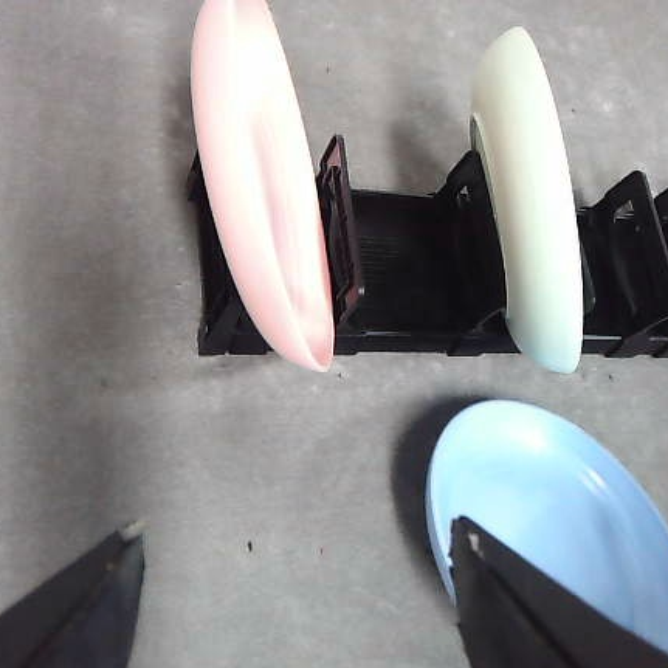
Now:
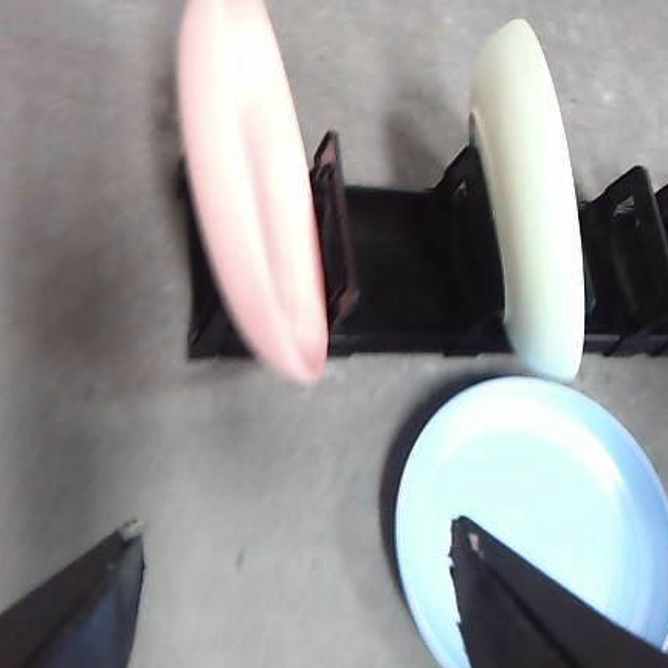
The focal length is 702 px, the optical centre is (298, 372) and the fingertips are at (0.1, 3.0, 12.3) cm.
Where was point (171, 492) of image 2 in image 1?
[183, 480]
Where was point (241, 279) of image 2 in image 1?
[251, 276]
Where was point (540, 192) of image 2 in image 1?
[539, 196]
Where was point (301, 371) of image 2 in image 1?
[310, 365]
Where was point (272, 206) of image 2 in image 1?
[280, 204]
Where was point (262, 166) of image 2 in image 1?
[271, 166]
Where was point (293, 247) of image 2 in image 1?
[302, 247]
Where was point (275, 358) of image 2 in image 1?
[284, 352]
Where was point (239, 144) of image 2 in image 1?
[249, 140]
